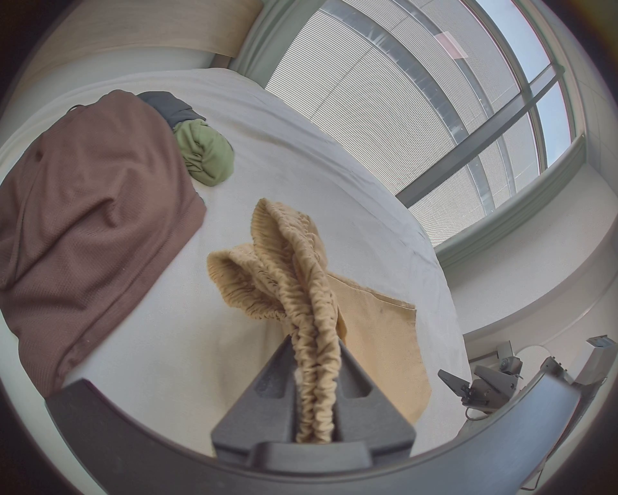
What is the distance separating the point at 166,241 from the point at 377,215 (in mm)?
609

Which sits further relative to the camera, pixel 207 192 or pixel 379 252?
pixel 379 252

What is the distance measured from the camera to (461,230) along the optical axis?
4.339ft

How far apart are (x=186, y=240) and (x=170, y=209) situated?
3.9 centimetres

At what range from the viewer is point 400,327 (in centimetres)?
31.6

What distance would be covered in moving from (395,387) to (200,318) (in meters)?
0.324

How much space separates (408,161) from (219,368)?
153.0 cm

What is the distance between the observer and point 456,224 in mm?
1293

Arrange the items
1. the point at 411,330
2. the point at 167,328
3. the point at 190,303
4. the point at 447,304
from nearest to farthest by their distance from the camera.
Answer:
the point at 167,328 → the point at 190,303 → the point at 411,330 → the point at 447,304

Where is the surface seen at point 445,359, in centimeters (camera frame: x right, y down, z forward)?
(46.0, 37.6, 39.4)

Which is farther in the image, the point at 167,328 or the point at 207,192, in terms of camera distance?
the point at 207,192

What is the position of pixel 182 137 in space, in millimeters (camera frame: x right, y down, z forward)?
(-186, -163, 179)

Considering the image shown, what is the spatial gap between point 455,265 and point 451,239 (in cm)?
37.0

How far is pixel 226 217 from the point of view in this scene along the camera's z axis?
211 millimetres

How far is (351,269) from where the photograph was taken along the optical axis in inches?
12.64

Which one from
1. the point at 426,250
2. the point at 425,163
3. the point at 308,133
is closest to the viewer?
the point at 308,133

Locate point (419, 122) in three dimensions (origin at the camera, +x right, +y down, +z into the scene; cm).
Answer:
(78.3, -88.4, 86.8)

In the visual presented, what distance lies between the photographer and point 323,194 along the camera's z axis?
40.1 cm

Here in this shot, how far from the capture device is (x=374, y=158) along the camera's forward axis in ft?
3.673

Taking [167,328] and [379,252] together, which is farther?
[379,252]

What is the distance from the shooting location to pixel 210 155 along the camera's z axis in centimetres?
20.0

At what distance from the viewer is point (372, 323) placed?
0.894 ft

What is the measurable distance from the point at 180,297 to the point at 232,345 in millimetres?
71
